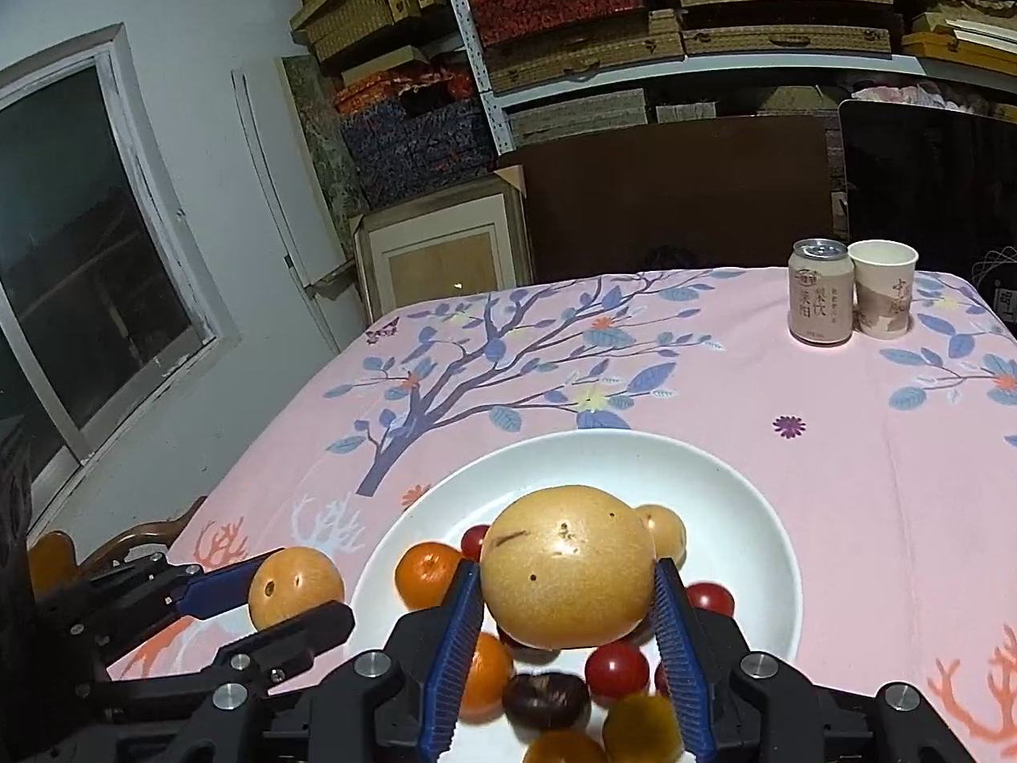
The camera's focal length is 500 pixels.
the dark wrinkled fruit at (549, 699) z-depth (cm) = 20.5
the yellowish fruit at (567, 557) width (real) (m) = 0.039
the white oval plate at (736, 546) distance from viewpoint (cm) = 27.0
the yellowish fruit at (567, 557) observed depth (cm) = 10.3
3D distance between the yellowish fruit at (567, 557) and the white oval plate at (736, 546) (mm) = 196
